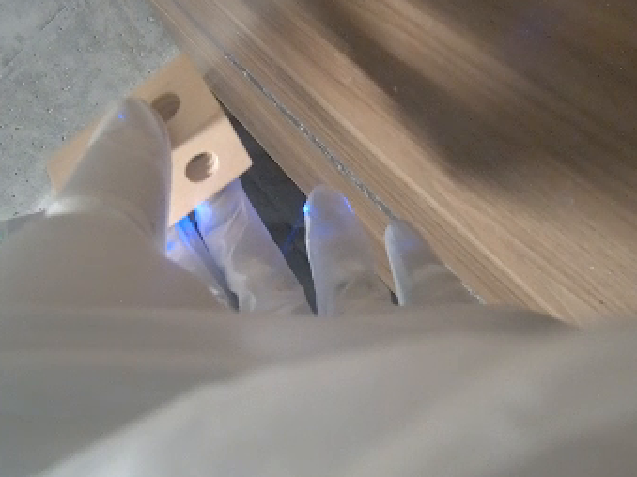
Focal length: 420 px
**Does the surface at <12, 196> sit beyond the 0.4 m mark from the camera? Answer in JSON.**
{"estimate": true}

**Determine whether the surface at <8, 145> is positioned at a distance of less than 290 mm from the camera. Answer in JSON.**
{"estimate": false}

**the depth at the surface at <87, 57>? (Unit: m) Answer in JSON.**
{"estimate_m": 0.695}

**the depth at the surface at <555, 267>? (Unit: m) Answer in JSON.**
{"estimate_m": 0.185}

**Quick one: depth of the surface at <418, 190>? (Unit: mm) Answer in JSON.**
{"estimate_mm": 257}

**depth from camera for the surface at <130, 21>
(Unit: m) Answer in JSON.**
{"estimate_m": 0.708}

